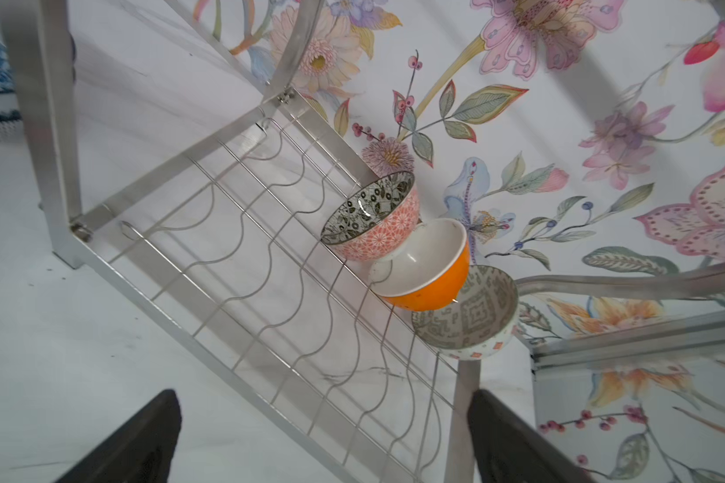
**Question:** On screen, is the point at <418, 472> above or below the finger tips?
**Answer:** below

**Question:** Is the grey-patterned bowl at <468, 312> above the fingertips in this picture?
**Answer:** yes

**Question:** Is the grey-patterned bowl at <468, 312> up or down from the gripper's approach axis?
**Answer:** down

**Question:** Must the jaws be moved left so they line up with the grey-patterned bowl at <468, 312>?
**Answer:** no

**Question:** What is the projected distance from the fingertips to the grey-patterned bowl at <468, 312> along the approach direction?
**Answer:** approx. 237 millimetres

